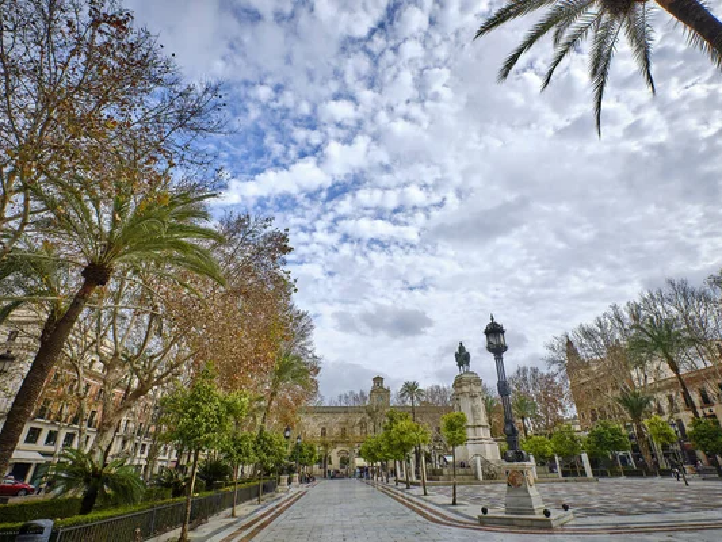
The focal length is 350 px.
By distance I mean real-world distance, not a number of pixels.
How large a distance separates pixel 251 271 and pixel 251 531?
858 cm

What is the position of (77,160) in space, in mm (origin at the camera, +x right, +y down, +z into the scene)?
(-5478, -2139, 7094)

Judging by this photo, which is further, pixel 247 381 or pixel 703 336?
pixel 703 336

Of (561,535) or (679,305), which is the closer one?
(561,535)

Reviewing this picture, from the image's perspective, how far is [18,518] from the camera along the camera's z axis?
30.8 ft

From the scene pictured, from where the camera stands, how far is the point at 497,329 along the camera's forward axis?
12908 mm

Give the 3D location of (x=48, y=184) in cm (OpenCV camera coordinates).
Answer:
(-751, -207, 883)

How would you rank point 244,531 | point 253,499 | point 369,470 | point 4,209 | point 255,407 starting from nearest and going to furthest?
1. point 4,209
2. point 244,531
3. point 253,499
4. point 255,407
5. point 369,470

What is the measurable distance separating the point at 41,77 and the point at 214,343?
24.5 ft

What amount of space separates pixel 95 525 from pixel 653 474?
130 ft

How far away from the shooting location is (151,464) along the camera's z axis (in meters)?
19.2

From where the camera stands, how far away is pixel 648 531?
8.03m

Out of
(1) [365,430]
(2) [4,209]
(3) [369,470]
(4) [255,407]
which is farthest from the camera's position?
(1) [365,430]

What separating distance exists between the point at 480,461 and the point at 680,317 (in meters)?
18.3

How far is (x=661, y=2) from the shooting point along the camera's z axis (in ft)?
20.5

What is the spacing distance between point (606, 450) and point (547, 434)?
23.0 feet

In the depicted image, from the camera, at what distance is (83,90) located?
6827 mm

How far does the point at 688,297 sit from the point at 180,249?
103 ft

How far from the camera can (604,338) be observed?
30458mm

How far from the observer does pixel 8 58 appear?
6.95m

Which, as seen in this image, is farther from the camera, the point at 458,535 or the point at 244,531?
the point at 244,531

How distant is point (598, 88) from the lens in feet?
29.0

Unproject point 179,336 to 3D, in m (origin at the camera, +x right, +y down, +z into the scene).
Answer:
(-6.31, 2.30, 12.59)
